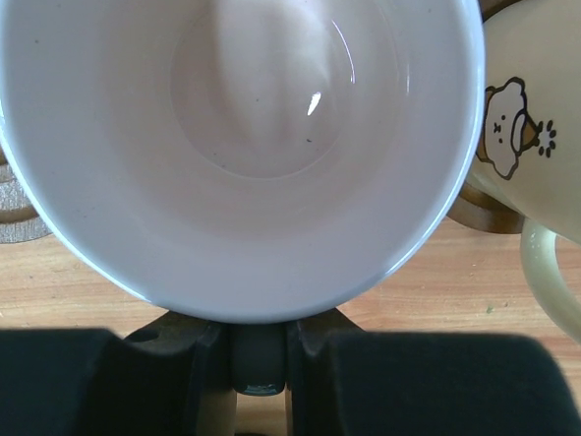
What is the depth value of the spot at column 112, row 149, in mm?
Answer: 95 millimeters
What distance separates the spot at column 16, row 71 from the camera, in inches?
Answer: 2.7 inches
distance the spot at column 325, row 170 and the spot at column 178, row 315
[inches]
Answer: 2.6 inches
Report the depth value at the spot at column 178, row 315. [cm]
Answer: 8.7 centimeters
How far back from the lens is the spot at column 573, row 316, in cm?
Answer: 14.1 centimeters
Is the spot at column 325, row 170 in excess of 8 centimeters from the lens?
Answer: yes
